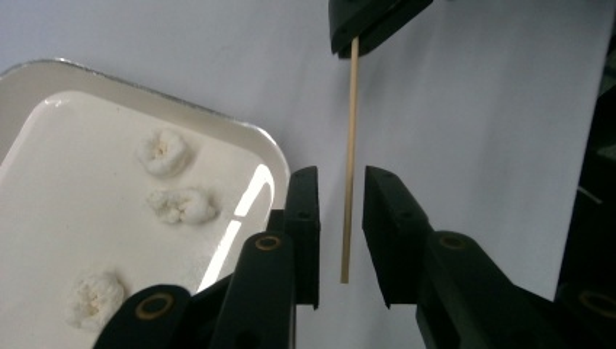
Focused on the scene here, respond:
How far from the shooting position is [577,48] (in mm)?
163

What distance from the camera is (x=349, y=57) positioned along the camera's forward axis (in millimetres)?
134

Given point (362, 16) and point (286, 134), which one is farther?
point (286, 134)

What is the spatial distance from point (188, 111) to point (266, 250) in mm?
101

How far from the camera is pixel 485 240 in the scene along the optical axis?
147 mm

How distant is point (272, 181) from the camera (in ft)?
0.496

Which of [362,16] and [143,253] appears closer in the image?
[362,16]

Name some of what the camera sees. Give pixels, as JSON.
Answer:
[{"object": "skewer", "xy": [350, 159]}]

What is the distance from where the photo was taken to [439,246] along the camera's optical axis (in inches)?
2.65

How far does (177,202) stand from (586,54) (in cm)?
21.7

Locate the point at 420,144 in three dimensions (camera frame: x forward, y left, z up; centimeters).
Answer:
(15.6, -5.6, 1.5)

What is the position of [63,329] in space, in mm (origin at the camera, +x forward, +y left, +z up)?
(142, 111, -70)

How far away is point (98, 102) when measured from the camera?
16.0 cm

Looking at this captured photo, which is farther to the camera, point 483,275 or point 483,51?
point 483,51

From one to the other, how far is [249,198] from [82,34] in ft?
0.430

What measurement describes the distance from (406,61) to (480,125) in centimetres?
5.0

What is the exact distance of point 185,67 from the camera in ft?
0.544

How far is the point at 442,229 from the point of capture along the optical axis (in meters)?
0.148
